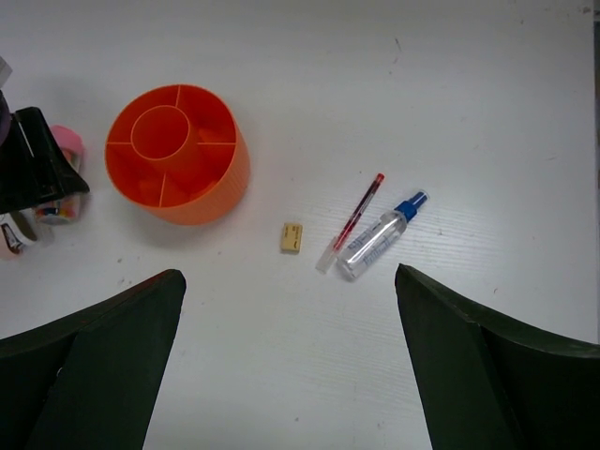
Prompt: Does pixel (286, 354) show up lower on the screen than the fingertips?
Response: Yep.

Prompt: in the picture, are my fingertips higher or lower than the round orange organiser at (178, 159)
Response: Lower.

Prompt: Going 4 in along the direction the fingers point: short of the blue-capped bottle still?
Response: Yep.

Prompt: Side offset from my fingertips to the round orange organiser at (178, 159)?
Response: Left by 4.6 in.

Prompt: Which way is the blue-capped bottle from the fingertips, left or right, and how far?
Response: Right by 3.3 in.

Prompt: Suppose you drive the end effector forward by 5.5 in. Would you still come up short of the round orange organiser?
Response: Yep.

